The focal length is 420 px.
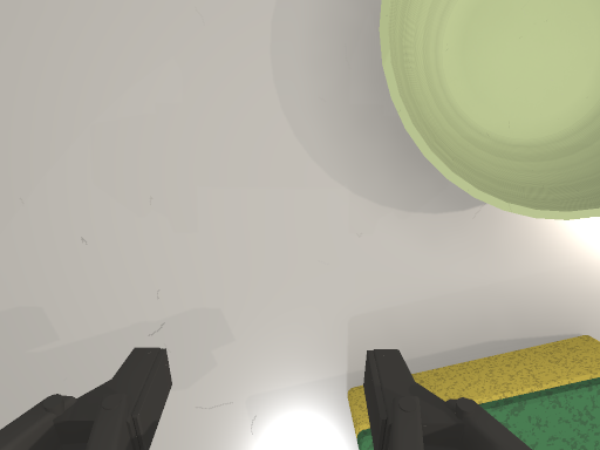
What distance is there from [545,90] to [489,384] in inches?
4.73

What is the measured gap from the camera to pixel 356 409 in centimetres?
17.0

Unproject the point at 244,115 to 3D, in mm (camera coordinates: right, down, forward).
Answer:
(-23, -46, 176)

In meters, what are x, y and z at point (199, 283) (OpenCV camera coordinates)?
(-0.044, 0.025, 0.184)

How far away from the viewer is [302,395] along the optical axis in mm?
189

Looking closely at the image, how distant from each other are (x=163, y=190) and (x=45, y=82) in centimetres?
6.5

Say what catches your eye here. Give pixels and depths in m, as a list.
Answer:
- bowl (502, 97): 0.171 m

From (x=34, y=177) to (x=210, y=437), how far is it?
0.138 meters

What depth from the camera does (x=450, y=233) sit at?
18.1cm

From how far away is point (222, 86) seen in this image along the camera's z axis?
174 millimetres

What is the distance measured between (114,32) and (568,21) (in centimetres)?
18.4

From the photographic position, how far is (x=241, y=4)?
0.171 meters

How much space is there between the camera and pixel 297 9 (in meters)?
0.171

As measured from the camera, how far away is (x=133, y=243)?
0.596 ft

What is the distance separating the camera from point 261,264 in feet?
0.600
